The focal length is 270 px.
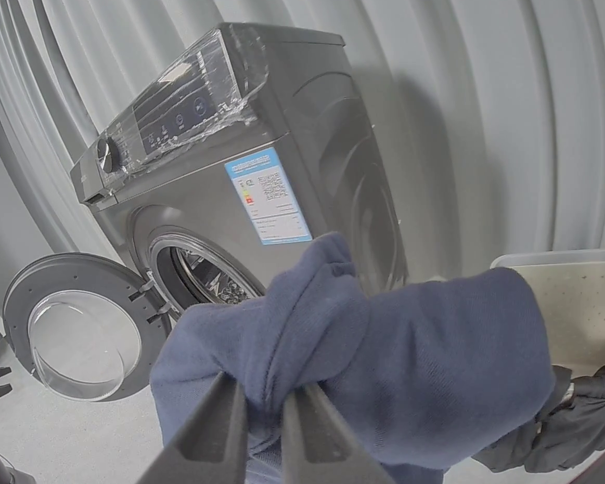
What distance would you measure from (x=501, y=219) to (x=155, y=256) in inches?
35.85

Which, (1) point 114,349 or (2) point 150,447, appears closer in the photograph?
(1) point 114,349

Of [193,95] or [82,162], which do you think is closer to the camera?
[193,95]

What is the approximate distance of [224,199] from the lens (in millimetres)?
314

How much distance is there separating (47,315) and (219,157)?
617 mm

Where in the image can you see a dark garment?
[581,432]

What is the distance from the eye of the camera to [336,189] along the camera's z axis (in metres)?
0.346

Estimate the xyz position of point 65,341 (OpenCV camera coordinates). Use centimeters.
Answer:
(-58.4, 27.2, 50.4)

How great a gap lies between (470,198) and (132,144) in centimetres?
76.7

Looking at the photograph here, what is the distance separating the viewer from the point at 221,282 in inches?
28.30

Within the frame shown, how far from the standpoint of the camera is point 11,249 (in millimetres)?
2104

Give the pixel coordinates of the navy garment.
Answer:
[404, 370]

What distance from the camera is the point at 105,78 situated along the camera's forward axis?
33.53 inches

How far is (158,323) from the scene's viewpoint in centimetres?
61.1

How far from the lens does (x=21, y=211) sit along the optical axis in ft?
7.172

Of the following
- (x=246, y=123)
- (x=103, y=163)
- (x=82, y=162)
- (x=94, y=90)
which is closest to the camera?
(x=246, y=123)

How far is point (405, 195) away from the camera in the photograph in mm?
740

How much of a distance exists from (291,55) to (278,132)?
0.405 feet

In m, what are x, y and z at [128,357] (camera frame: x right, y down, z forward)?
(-0.447, 0.319, 0.596)
